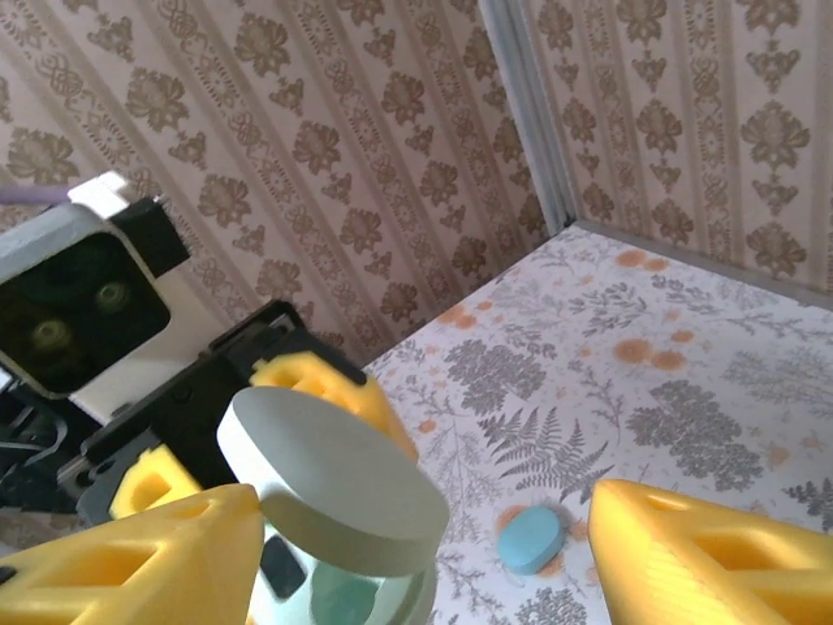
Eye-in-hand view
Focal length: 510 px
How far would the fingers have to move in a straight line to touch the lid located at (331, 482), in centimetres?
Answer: I'd put it at 2.2 cm.
